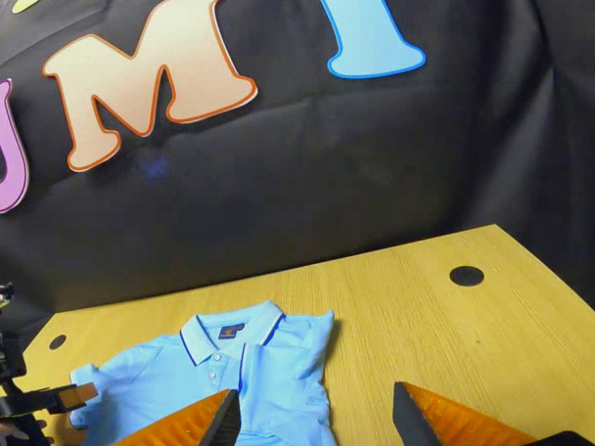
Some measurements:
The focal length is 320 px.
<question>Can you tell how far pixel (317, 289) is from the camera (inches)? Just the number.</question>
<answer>19</answer>
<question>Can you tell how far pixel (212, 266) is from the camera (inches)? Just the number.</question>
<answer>22</answer>
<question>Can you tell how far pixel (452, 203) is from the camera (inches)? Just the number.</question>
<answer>22</answer>
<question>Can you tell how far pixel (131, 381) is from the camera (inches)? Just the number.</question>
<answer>14</answer>
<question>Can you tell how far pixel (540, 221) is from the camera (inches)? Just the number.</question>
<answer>22</answer>
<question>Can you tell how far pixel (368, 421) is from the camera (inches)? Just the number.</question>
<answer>10</answer>
